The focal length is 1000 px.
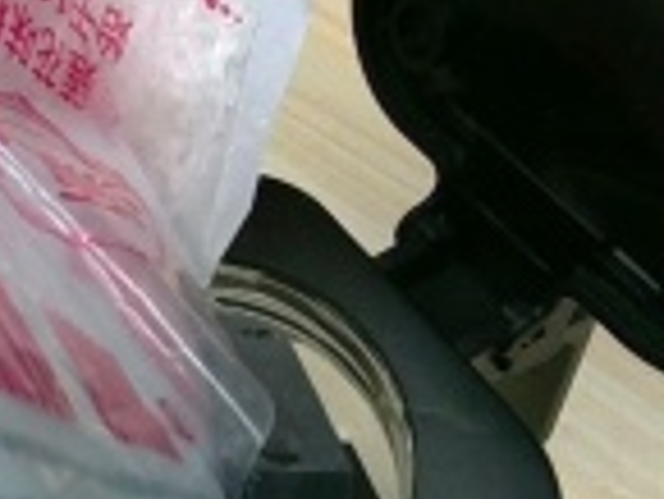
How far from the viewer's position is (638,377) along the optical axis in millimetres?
224

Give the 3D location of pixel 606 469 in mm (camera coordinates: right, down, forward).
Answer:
(52, 44, 211)

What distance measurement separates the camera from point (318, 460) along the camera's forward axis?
0.272 ft

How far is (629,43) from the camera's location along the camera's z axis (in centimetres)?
11.2

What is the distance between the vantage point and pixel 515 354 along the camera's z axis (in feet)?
0.434

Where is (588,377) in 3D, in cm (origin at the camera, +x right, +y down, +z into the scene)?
(5.1, 2.7, 22.4)

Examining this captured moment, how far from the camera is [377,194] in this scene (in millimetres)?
253

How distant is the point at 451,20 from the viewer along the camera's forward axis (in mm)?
129

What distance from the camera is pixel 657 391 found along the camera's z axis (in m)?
0.222

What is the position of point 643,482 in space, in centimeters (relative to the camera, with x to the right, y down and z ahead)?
(5.8, 4.6, 21.0)

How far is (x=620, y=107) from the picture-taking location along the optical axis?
0.377 feet

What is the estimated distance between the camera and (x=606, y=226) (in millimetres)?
121
